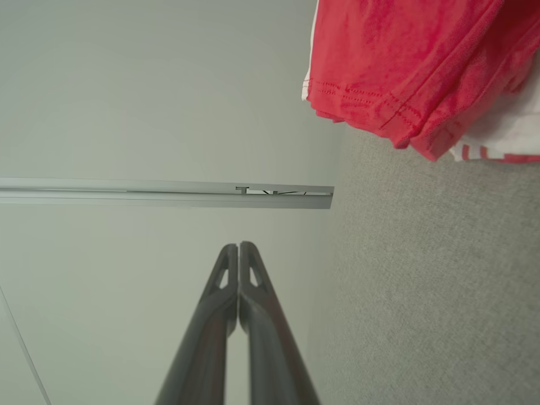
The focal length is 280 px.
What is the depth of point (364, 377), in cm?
27.7
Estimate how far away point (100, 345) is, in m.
0.944
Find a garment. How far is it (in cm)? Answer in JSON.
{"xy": [418, 61], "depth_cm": 13.8}
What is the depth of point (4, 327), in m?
0.887
